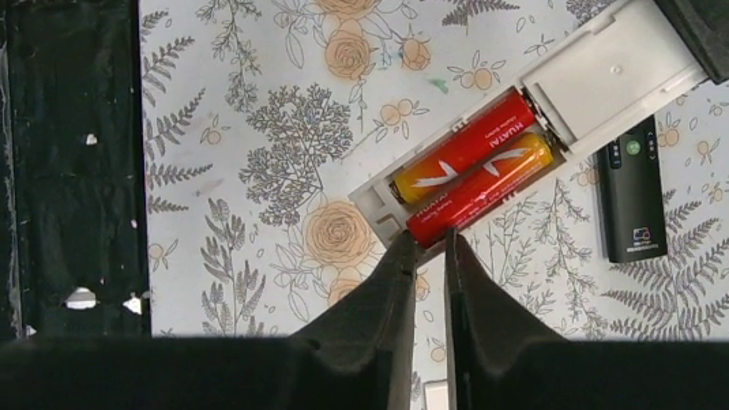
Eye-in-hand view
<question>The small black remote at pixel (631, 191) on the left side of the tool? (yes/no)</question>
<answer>No.</answer>
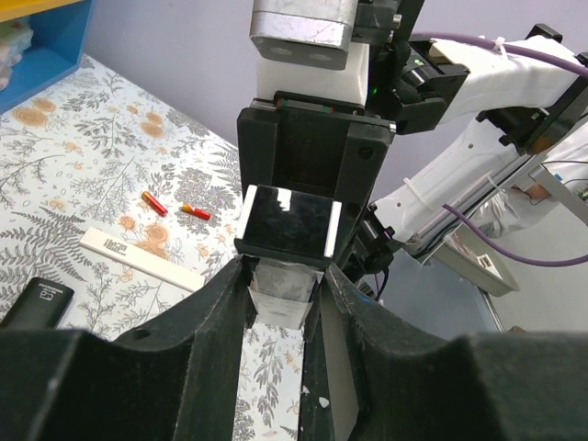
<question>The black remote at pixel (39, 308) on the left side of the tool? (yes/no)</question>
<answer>Yes.</answer>
